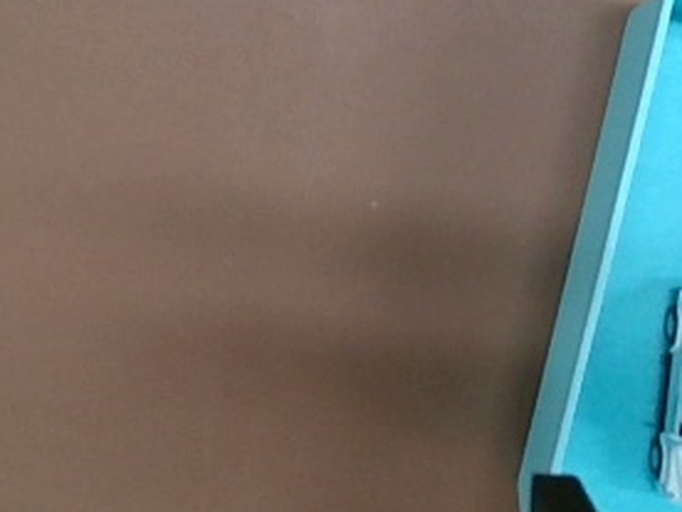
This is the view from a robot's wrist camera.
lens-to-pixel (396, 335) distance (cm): 57.8
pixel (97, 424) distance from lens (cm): 59.8
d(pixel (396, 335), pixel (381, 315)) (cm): 1.5
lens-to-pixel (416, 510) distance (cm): 60.1
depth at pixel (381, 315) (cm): 57.6
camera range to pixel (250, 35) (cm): 54.3
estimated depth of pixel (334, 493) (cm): 60.1
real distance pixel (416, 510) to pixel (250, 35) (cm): 30.2
